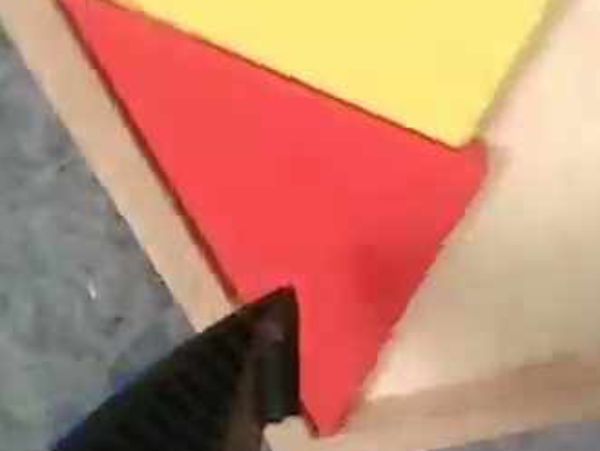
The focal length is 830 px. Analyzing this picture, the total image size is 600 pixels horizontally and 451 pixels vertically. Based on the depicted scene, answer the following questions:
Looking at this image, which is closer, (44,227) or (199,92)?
(199,92)

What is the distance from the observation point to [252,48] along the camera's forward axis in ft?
0.406

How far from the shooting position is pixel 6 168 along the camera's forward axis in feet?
0.501

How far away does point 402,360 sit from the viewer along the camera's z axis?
0.164 meters

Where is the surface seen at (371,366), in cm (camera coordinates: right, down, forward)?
(1.4, 2.7, 15.9)

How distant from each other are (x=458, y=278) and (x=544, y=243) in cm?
1.7

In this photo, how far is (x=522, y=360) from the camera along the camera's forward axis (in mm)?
160

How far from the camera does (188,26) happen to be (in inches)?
4.84

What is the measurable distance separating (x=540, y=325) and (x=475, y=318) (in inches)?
0.49

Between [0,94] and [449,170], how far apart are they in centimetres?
7.8

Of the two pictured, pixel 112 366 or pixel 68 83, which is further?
pixel 112 366

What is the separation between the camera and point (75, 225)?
158 millimetres

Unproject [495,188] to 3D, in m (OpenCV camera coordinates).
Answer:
(0.034, -0.006, 0.142)

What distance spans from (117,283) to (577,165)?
8.9 cm

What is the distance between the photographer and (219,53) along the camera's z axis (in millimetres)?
124

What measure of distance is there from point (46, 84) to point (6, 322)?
2.44 inches

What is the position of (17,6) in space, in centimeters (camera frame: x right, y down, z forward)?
(-4.2, -3.3, 12.5)

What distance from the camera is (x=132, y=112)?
0.435 feet

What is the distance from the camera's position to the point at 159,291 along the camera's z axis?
0.165m

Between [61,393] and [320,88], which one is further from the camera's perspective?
[61,393]

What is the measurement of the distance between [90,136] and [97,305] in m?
0.045
